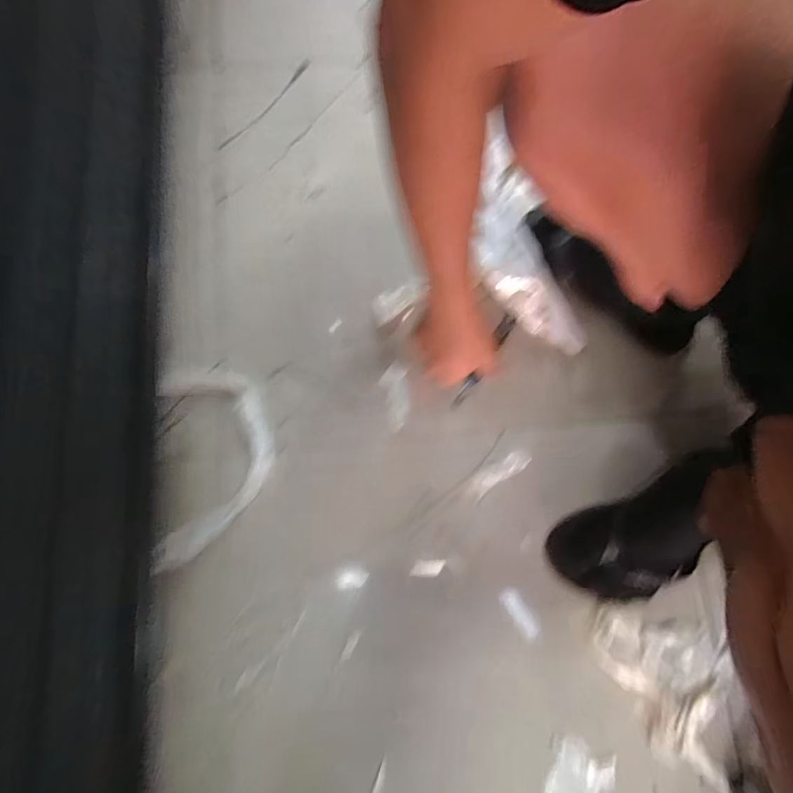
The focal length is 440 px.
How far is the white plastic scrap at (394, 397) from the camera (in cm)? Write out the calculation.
Edge pixels: (392, 363), (399, 431)
Real span ≈ 9.2 cm
Apparent span = √((399 - 392)² + (431 - 363)²) = 68 px
Depth = focal length × real span / apparent span = 440 × 9.2 / 68 = 59.5 cm
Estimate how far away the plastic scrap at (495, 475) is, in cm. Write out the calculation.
Edge pixels: (466, 494), (528, 453)
Real span ≈ 9.7 cm
Apparent span = √((528 - 466)² + (494 - 453)²) = 74 px
Depth = focal length × real span / apparent span = 440 × 9.7 / 74 = 57.7 cm
